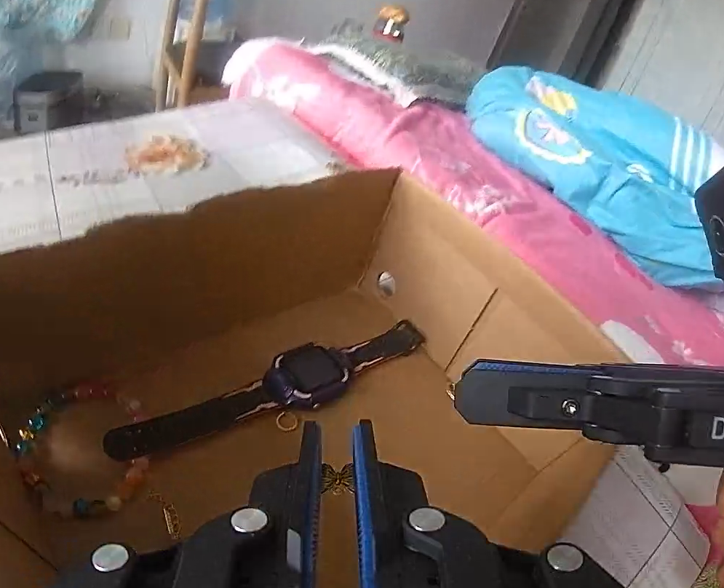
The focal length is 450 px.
### Please determine whether the point at [92, 408] is closer to the camera than the point at [514, 333].
Yes.

### Can you measure the point at [645, 346] to the point at [93, 29], in mm?
2053

### how far is it the point at [391, 531] to the point at [113, 367]
Report lengths in mm.
226

### what is distance of the point at [391, 531] to the camera
Report lengths in mm.
76

